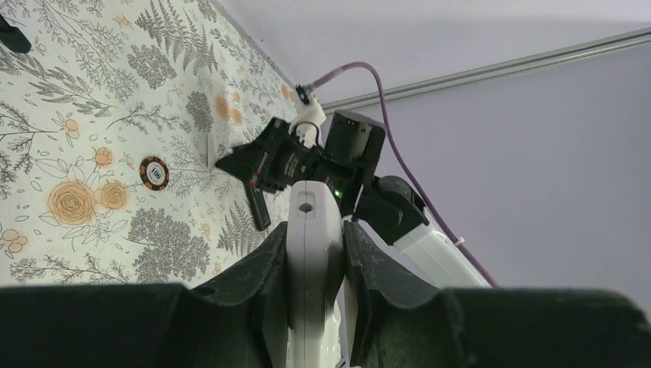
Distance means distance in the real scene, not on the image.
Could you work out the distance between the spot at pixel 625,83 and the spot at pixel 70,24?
1097mm

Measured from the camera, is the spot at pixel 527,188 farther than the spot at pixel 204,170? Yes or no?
yes

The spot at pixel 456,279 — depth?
418mm

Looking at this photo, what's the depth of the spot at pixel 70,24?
310mm

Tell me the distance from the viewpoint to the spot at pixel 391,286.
76mm

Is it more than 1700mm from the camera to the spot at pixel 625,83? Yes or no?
no

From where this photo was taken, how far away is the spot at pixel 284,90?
791mm

